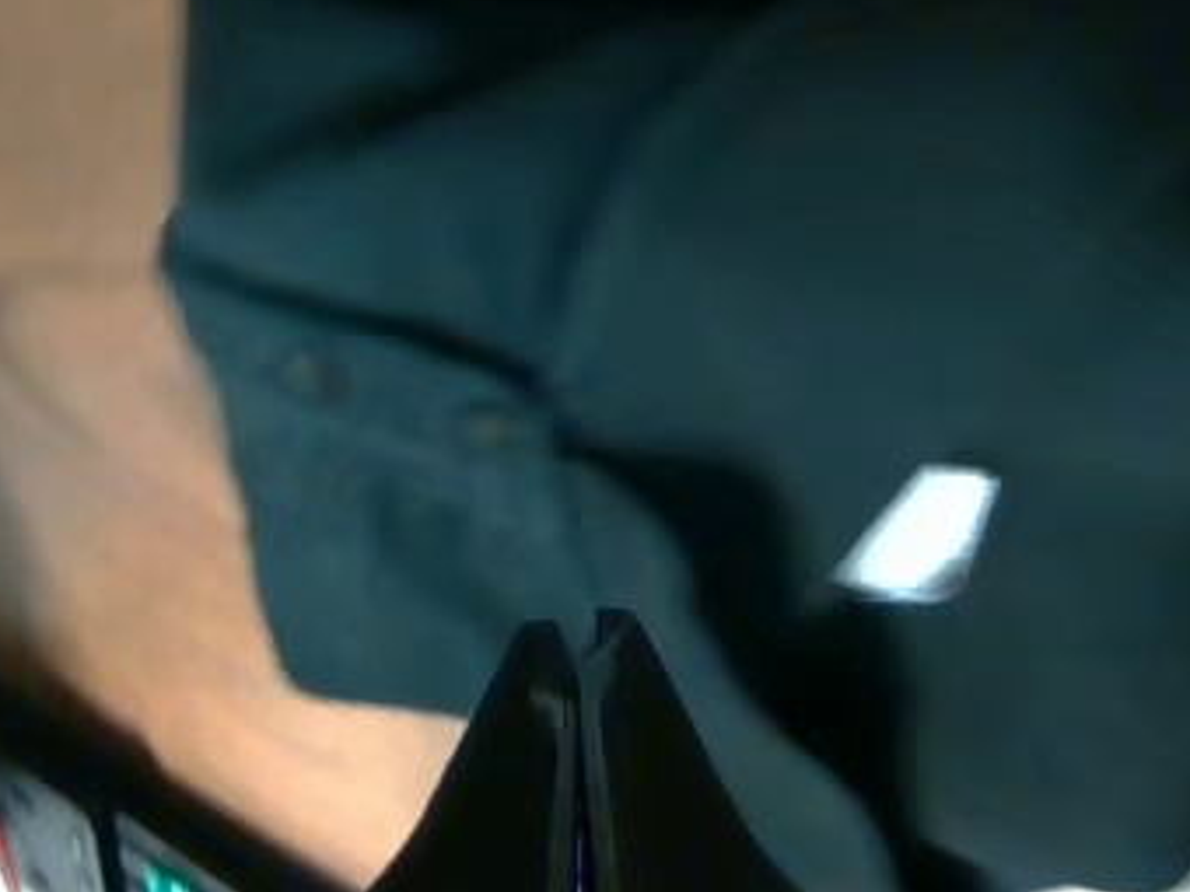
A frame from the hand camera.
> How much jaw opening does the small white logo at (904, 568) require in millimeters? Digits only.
16
